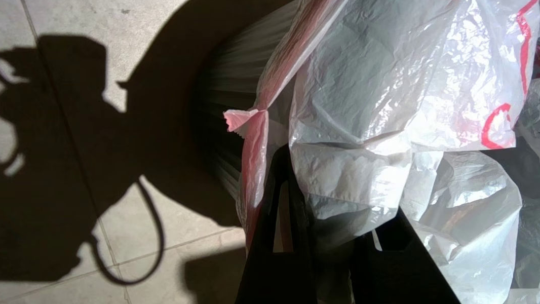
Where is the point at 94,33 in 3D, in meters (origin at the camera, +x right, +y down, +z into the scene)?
(-0.163, -0.110, 0.322)

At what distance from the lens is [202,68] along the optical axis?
36.8cm

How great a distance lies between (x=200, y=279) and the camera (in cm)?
42.2

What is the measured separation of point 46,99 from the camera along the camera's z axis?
0.32m

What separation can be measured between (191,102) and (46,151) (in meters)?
0.14

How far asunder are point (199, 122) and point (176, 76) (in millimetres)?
54

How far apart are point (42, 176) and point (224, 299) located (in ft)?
0.86

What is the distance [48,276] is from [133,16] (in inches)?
11.06

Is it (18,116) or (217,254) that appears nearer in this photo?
(18,116)

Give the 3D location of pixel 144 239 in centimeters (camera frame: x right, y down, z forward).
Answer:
(-14.3, 10.0, 38.1)

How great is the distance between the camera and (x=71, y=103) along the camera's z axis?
32.7 centimetres

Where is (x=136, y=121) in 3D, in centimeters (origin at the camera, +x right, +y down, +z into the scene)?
(-13.7, -3.1, 35.2)

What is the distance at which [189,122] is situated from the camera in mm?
373

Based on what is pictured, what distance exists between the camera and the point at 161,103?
14.08 inches

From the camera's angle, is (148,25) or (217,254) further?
(217,254)

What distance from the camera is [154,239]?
0.39m

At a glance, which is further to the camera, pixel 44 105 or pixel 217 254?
pixel 217 254

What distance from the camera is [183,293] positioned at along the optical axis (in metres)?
0.41

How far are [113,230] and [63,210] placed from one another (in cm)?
5.2

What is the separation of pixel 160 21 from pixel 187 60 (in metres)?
0.04

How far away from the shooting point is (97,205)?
35.5 cm
